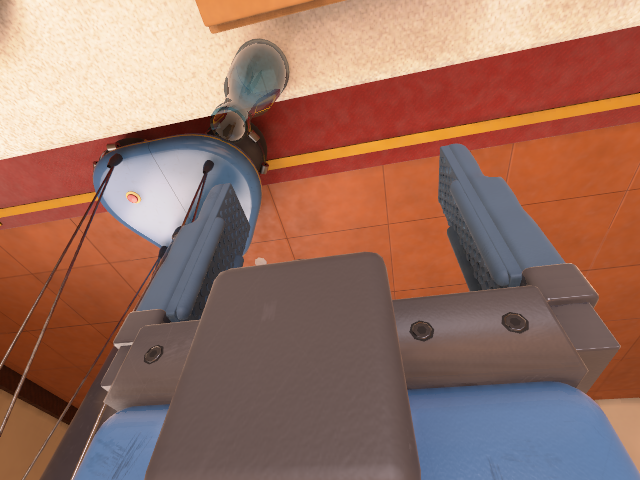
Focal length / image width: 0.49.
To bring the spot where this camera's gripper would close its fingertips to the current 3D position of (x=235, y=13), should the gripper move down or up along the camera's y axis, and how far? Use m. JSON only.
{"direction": "up", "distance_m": 0.120}

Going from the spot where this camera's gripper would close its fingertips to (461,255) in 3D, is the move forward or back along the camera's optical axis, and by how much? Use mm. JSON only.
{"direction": "back", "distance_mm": 34}

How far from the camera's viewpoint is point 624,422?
2.45 m

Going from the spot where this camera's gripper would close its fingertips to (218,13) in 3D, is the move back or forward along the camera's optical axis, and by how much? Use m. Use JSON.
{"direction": "forward", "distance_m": 0.052}

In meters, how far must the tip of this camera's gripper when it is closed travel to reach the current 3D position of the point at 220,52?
0.31

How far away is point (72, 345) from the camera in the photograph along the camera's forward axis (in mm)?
2274

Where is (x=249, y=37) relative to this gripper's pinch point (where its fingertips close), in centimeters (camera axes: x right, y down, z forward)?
(-8.5, -20.0, 20.5)

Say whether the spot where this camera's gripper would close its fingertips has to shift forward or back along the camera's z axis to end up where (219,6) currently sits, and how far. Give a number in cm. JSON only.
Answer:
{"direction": "forward", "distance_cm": 4.9}

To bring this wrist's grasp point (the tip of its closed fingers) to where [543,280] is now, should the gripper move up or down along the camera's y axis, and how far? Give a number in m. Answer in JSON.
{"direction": "down", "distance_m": 0.033}

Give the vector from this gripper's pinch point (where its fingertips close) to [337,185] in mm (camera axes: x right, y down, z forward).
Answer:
(65, -202, 1198)

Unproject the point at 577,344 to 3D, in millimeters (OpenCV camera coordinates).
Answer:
(54, 22, 68)

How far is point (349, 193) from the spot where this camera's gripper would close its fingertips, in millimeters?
1240

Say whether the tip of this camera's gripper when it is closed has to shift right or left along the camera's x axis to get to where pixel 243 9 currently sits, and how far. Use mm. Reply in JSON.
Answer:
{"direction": "left", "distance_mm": 56}

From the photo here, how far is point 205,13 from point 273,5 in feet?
0.15

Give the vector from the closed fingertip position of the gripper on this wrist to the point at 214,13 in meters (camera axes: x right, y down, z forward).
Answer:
(-0.075, -0.121, 0.052)

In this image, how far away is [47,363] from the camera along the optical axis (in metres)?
2.46

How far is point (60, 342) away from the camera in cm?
225.2

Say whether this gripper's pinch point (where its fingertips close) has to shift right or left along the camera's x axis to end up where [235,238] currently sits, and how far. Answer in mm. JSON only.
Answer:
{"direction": "left", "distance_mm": 46}
